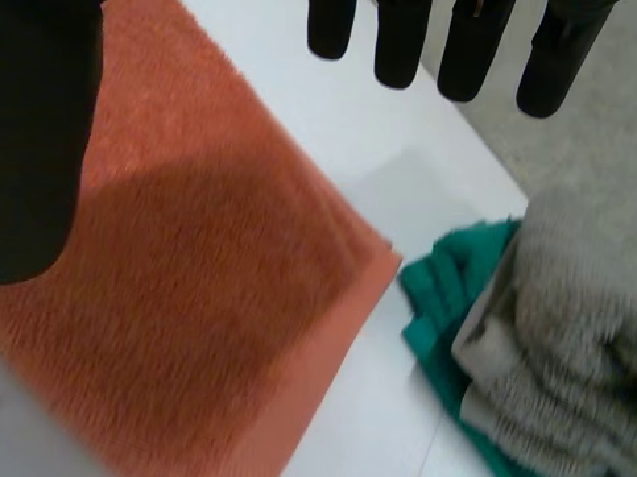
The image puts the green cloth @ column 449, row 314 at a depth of 28.0 cm.
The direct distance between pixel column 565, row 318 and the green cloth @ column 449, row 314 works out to 8.2 cm.
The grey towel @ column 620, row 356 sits 19.3 cm from the camera.
